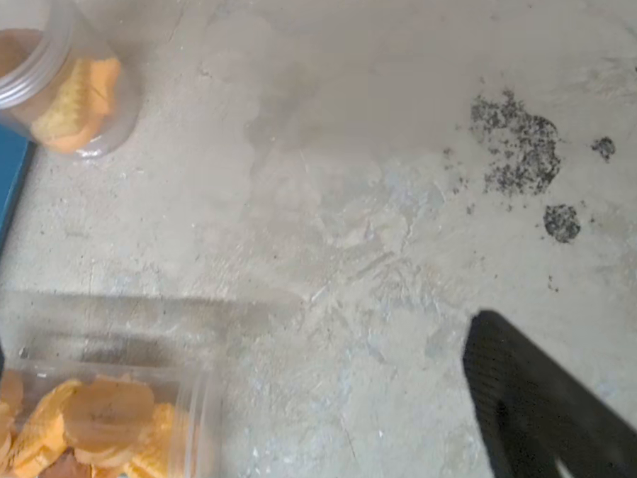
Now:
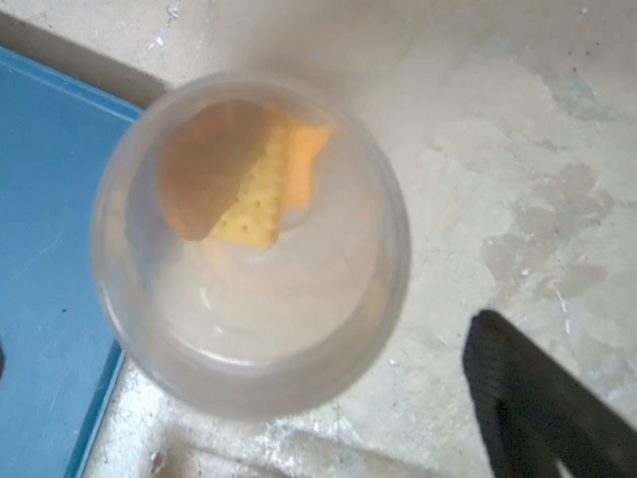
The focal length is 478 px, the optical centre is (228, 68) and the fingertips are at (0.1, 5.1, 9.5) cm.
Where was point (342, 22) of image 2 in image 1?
[138, 12]
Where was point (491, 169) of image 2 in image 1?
[241, 78]
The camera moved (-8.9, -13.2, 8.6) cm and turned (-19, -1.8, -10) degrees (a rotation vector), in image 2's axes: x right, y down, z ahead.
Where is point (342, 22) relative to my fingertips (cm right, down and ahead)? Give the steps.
Match in image 1: (138, 12)
Lens distortion: small
Without the rotation = (138, 12) rotated by (19, 1.8, 10) degrees = (172, -176)
Shift in y = -176 − 22 = -198 px
Pixels from centre = -176 − 68 = -244 px
Depth = (focal length × move down − pixels from centre × move ahead) ÷ shift = (478 × (-13.2) − (-244) × 8.6) ÷ (-198) = (-6309.6 − (-2098.4)) ÷ (-198) = -4211.2 ÷ (-198) = 21.3 cm
Right of the camera ≈ 5.1 cm
Down from the camera ≈ -1.9 cm
Offset = (right, down, depth) − fingertips = (5.1, -1.9, 21.3) − (0.1, 5.1, 9.5) = (5.0, -7.0, 11.8) cm
Would the fingertips close on that exact spot? no
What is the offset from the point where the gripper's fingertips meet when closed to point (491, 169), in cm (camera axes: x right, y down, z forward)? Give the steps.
Match in image 1: (241, 78)
Lens distortion: small
Without the rotation = (241, 78) rotated by (19, 1.8, 10) degrees = (269, -81)
Shift in y = -81 − 169 = -250 px
Pixels from centre = -81 − 68 = -149 px
Depth = (focal length × move down − pixels from centre × move ahead) ÷ shift = (478 × (-13.2) − (-149) × 8.6) ÷ (-250) = (-6309.6 − (-1281.4)) ÷ (-250) = -5028.2 ÷ (-250) = 20.1 cm
Right of the camera ≈ 11.1 cm
Down from the camera ≈ 4.0 cm
Offset = (right, down, depth) − fingertips = (11.1, 4.0, 20.1) − (0.1, 5.1, 9.5) = (11.0, -1.1, 10.6) cm
Would the fingertips close on that exact spot? no
